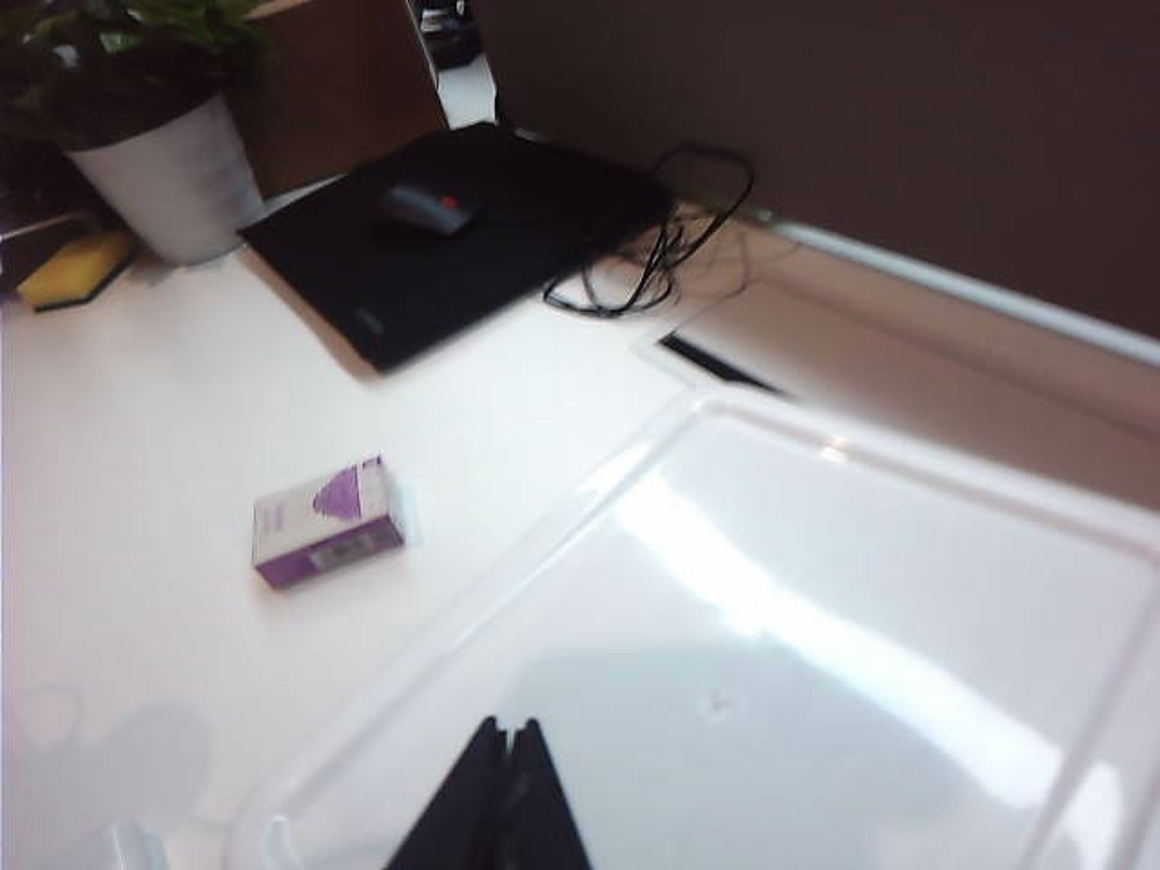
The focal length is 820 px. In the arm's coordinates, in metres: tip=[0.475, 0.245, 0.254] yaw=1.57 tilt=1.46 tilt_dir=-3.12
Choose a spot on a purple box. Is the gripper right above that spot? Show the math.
Purple box: at (332, 521)
Going straight down, the gripper lands: below the image
Gap right in the image ≈ -0.175 m
Gap up in the image ≈ 0.261 m
Image right, in the arm's axes = (cos(yaw), sin(yaw)) = (cos(1.57), sin(1.57)) = (0.001, 1.000)
Image up, in the arm's axes = (-sin(yaw), cos(yaw)) = (-1.000, 0.001)
Move = gap right × image right + gap up × image up = -0.175 × (0.001, 1.000) + 0.261 × (-1.000, 0.001) = (-0.261, -0.175) m
New position = tip + move = (0.475, 0.245) + (-0.261, -0.175) = (0.214, 0.070) m
Length of the move = √((-0.261)² + (-0.175)²) = 0.314 m
Lined up (within 0.02 m)? 0.314 ≥ 0.02, so no
